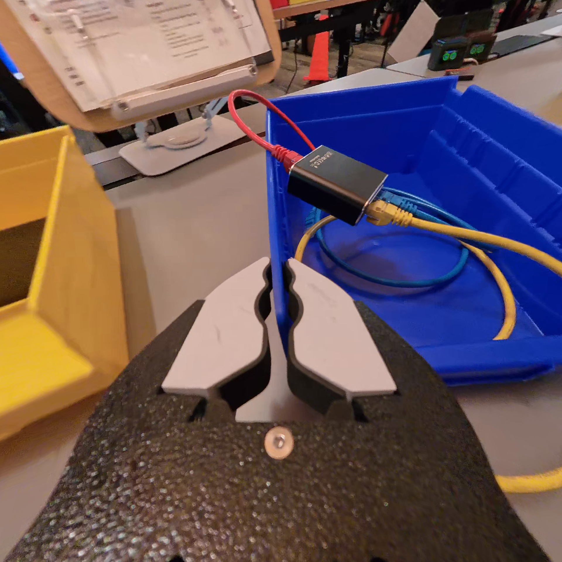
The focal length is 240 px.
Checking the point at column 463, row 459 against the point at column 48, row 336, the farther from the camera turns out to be the point at column 48, row 336.
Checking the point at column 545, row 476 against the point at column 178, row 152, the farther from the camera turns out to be the point at column 178, row 152.
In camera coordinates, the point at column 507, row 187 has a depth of 206 mm.
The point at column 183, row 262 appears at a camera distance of 267 mm.
